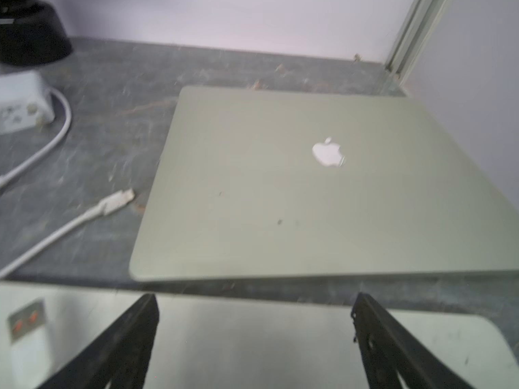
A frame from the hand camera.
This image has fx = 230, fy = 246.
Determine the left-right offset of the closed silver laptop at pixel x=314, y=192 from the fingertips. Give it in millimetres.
My estimate is 48 millimetres right.
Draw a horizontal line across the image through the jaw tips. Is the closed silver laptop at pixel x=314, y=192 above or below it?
In the image, the closed silver laptop at pixel x=314, y=192 is above the jaw tips.
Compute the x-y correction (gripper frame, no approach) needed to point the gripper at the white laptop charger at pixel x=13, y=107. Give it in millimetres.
Shift 221 millimetres left and 49 millimetres up.
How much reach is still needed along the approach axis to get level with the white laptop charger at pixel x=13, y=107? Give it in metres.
Approx. 0.151 metres.
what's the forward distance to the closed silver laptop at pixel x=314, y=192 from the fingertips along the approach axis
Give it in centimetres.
9.5 centimetres.
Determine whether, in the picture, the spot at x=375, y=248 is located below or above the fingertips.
In the picture, the spot at x=375, y=248 is above the fingertips.
